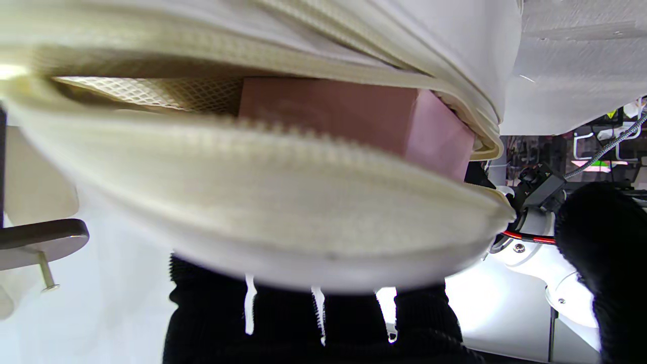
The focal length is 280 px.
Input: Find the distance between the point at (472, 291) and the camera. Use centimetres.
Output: 268.8 cm
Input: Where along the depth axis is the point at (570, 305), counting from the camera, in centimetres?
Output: 27.3 cm
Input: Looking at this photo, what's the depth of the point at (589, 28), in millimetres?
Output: 186 mm
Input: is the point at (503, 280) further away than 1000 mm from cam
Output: yes
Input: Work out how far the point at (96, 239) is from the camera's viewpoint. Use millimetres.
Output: 385 mm
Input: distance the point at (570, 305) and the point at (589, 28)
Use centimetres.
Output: 25.5 cm
